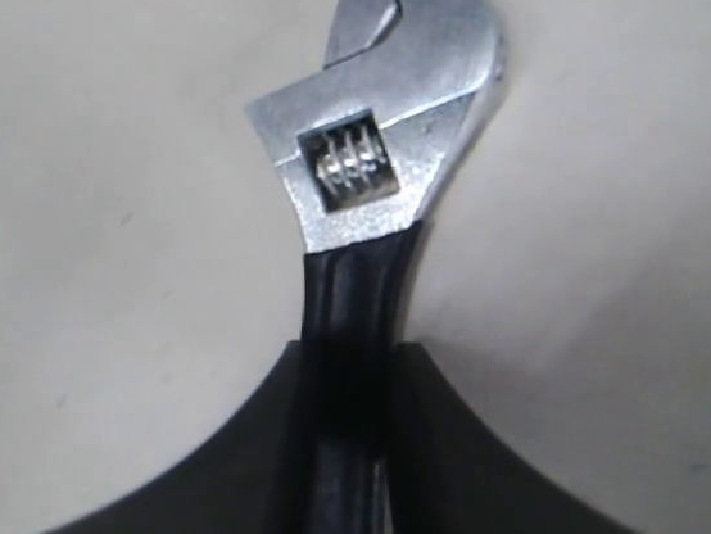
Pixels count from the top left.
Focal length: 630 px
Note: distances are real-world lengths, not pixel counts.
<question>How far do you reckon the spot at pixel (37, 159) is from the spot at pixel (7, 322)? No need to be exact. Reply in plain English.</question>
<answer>As the crow flies, the spot at pixel (37, 159) to the spot at pixel (7, 322) is 4 cm.</answer>
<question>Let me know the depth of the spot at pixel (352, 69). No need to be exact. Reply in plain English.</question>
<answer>As far as I can tell, the spot at pixel (352, 69) is 11 cm from the camera.</answer>
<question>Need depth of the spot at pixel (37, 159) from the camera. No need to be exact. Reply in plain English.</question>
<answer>The spot at pixel (37, 159) appears at a camera distance of 14 cm.</answer>
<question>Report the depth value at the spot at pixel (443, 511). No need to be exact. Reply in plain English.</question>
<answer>The camera sees the spot at pixel (443, 511) at a depth of 7 cm.</answer>
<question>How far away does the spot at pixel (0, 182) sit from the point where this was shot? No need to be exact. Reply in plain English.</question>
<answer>The camera sees the spot at pixel (0, 182) at a depth of 15 cm.</answer>
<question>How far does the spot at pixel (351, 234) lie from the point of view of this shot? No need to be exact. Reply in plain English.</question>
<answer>In this image, the depth of the spot at pixel (351, 234) is roughly 11 cm.</answer>
